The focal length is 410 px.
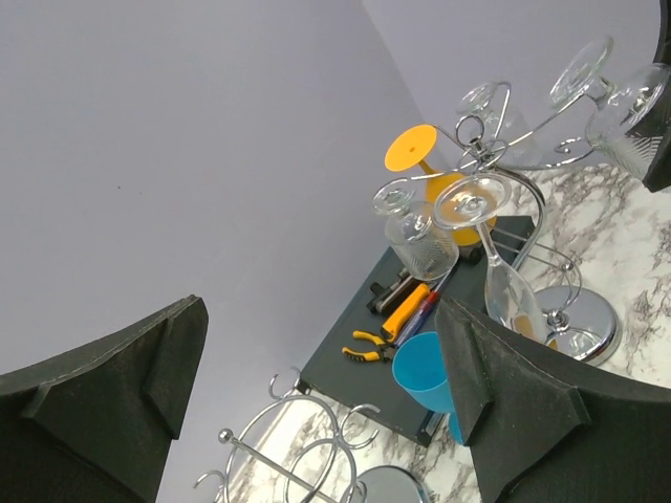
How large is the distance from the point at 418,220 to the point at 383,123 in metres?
0.55

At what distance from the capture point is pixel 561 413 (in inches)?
2.81

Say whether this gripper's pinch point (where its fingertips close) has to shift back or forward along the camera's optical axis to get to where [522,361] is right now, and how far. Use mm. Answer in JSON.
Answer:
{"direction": "back", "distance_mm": 61}

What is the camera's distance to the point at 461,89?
2.922ft

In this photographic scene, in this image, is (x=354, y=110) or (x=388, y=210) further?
(x=354, y=110)

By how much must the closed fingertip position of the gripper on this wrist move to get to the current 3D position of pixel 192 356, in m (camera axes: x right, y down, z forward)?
(-0.043, 0.016, -0.009)

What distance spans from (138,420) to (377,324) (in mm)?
676

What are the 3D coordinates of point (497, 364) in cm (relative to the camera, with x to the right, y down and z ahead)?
(3.9, 2.6, 10.0)

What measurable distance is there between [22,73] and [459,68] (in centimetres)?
75.6

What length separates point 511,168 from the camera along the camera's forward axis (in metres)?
0.45

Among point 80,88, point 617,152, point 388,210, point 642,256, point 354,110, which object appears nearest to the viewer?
point 617,152

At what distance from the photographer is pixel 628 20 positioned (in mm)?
627

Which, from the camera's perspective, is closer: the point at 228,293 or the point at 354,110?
the point at 228,293

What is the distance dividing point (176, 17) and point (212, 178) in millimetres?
254

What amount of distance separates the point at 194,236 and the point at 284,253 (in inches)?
6.99

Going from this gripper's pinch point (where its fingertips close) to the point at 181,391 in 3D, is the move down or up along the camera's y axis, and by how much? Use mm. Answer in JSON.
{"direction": "down", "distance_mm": 24}

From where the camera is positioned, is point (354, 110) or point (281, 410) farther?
point (354, 110)

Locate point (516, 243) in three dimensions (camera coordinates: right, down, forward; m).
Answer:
(0.311, -0.023, 0.718)

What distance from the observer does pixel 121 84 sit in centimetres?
60.1

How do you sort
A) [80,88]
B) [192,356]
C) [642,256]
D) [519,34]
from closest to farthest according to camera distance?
[192,356]
[80,88]
[642,256]
[519,34]

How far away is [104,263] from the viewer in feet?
1.99

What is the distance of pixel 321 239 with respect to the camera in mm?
848

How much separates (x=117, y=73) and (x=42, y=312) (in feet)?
1.18

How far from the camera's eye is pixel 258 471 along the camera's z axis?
0.74 meters

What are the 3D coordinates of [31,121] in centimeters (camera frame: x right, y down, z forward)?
(-40.7, -18.0, 53.9)

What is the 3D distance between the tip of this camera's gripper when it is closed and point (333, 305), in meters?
0.73

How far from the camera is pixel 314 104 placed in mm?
814
